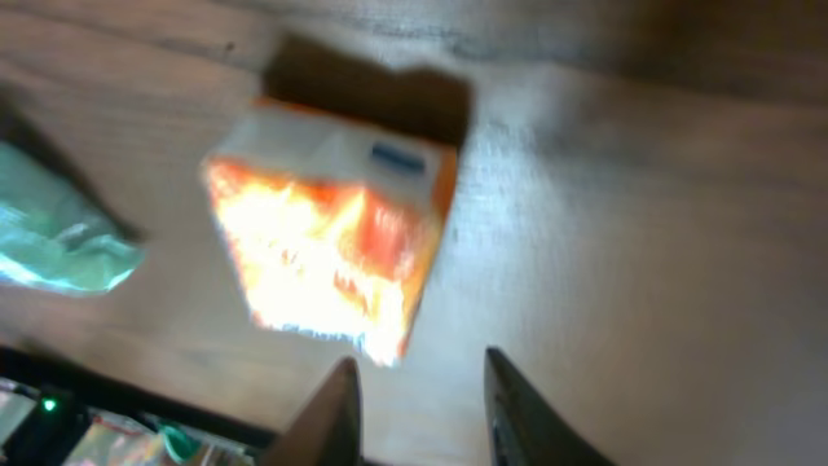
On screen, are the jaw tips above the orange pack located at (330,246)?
no

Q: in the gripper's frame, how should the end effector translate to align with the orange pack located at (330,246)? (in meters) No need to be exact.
left: 0.02 m; up: 0.03 m

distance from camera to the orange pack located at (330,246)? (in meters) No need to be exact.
roughly 0.10 m

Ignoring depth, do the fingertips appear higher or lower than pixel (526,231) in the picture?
lower

